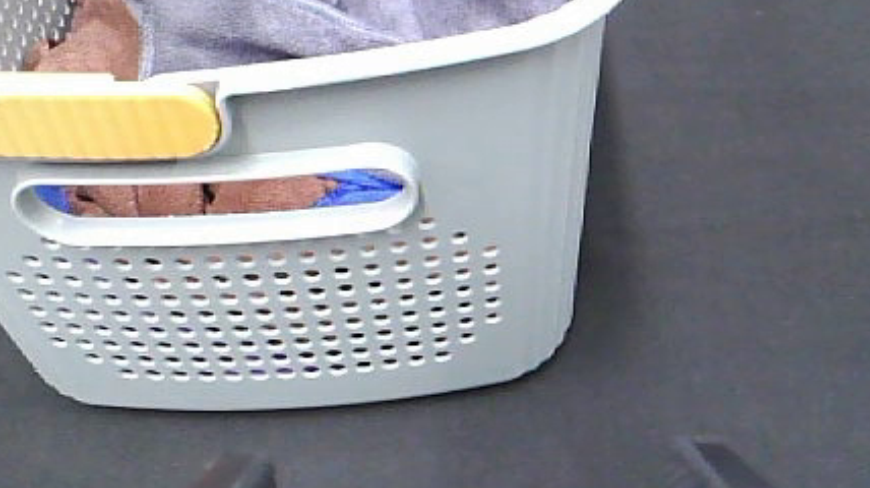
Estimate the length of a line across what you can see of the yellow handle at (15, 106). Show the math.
True size ≈ 2.5 cm
Edges: (12, 158), (18, 72)
Apparent size = √((18 - 12)² + (158 - 72)²) = 86 px
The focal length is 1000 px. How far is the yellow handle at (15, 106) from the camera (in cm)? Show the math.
Depth = focal length · true size / apparent size = 1000 · 2.5 / 86 = 29.1 cm
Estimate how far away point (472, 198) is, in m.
0.32
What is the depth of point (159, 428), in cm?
41.6
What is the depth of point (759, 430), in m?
0.40
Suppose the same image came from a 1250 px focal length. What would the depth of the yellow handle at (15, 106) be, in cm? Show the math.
Depth = focal length · true size / apparent size = 1250 · 2.5 / 86 = 36.3 cm
